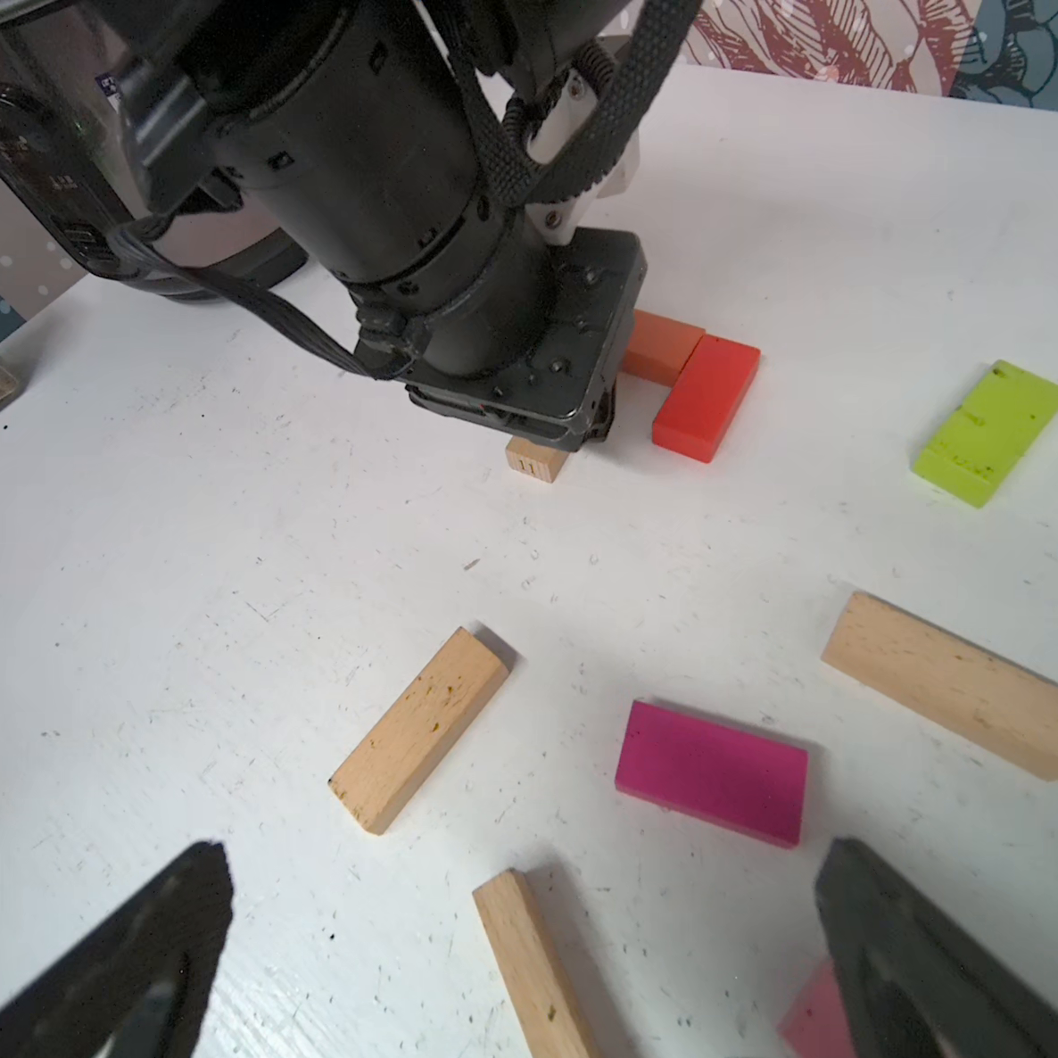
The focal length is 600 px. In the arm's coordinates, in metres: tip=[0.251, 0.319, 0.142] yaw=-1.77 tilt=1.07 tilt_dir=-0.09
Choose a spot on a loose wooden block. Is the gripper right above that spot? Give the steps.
Loose wooden block: at (535, 965)
Going straight down, the gripper lands at: (604, 924)
Offset right in the picture ≈ -0.018 m
Offset up in the picture ≈ -0.011 m
Picture right, in the arm's axes = (cos(yaw), sin(yaw)) = (cos(-1.77), sin(-1.77)) = (-0.198, -0.980)
Picture up, in the arm's axes = (-sin(yaw), cos(yaw)) = (0.980, -0.198)
Move = offset right × picture right + offset up × picture up = -0.018 × (-0.198, -0.980) + (-0.011) × (0.980, -0.198) = (-0.007, 0.020) m
Goal = tip + move = (0.251, 0.319) + (-0.007, 0.020) = (0.244, 0.339) m
Distance to move = √((-0.007)² + 0.020²) = 0.021 m
Lined up (within 0.02 m)? 0.021 ≥ 0.02, so no
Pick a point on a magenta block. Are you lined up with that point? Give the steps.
Magenta block: at (713, 770)
Going straight down, the gripper lands at: (604, 924)
Offset right in the picture ≈ 0.042 m
Offset up in the picture ≈ 0.041 m
Picture right, in the arm's axes = (cos(yaw), sin(yaw)) = (cos(-1.77), sin(-1.77)) = (-0.198, -0.980)
Picture up, in the arm's axes = (-sin(yaw), cos(yaw)) = (0.980, -0.198)
Move = offset right × picture right + offset up × picture up = 0.042 × (-0.198, -0.980) + 0.041 × (0.980, -0.198) = (0.032, -0.049) m
Goal = tip + move = (0.251, 0.319) + (0.032, -0.049) = (0.283, 0.270) m
Distance to move = √(0.032² + (-0.049)²) = 0.059 m
Lined up (within 0.02 m)? 0.059 ≥ 0.02, so no
